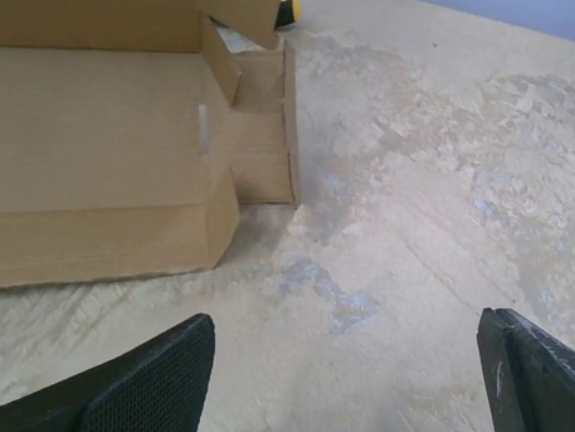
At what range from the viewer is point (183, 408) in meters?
0.132

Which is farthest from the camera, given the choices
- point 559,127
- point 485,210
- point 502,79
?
point 502,79

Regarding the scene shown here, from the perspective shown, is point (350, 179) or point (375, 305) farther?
point (350, 179)

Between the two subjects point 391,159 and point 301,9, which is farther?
point 301,9

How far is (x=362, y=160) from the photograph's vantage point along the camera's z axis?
0.362 metres

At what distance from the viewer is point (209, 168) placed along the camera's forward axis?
1.078 feet

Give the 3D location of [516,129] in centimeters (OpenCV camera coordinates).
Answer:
(16.8, -6.4, 37.8)

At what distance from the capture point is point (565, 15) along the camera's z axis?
0.501 m

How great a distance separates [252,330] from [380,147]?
16.1cm

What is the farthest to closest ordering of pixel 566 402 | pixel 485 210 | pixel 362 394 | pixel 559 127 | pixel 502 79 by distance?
pixel 502 79, pixel 559 127, pixel 485 210, pixel 362 394, pixel 566 402

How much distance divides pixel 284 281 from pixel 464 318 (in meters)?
0.098

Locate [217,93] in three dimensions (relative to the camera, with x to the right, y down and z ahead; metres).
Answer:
(-0.040, -0.072, 0.333)

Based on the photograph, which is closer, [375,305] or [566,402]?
[566,402]

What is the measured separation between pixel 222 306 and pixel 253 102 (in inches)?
4.76

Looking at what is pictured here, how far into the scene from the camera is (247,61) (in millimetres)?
340

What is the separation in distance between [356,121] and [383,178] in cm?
6.2

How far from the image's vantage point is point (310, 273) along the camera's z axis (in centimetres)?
30.0

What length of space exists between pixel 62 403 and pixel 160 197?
24.2 centimetres

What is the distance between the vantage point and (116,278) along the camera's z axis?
0.306 m

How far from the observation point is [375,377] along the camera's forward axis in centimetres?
25.4

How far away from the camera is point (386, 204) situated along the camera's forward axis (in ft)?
1.090

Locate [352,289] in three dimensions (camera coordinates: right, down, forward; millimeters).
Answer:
(36, 39, 291)

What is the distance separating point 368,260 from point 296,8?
10.53 inches
